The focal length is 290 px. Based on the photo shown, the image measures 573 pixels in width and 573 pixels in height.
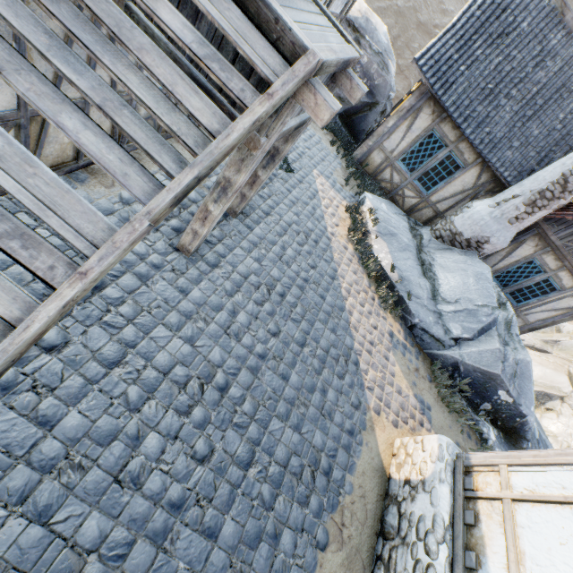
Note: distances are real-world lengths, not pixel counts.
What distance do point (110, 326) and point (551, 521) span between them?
5388 millimetres

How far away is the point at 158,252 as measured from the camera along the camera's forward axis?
162 inches

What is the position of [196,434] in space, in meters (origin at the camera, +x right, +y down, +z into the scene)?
(-1.05, 1.73, 3.35)

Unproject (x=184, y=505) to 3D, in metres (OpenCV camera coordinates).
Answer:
(-1.06, 2.28, 2.99)

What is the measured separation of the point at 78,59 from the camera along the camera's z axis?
6.25 ft

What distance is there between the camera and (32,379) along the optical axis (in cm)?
273

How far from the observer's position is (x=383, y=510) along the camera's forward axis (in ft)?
14.4

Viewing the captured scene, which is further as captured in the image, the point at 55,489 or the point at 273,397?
the point at 273,397

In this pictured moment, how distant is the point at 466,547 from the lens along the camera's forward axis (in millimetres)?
3508

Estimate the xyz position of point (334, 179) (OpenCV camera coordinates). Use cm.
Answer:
(146, -325, 871)

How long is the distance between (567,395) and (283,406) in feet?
111

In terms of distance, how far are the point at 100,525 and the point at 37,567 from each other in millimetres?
436

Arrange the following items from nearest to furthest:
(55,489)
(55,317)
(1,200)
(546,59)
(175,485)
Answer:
(55,317) → (55,489) → (175,485) → (1,200) → (546,59)

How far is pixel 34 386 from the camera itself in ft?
8.91

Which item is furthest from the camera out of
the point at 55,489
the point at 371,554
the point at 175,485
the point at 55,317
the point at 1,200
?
the point at 371,554

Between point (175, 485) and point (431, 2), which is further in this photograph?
point (431, 2)

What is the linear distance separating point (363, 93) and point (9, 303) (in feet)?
13.0

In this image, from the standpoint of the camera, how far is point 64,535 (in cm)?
242

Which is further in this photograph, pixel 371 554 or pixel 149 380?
pixel 371 554

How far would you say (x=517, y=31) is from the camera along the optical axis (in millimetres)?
7676

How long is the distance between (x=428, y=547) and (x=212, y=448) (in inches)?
118

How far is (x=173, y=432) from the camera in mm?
3219

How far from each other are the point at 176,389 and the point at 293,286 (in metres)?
2.78
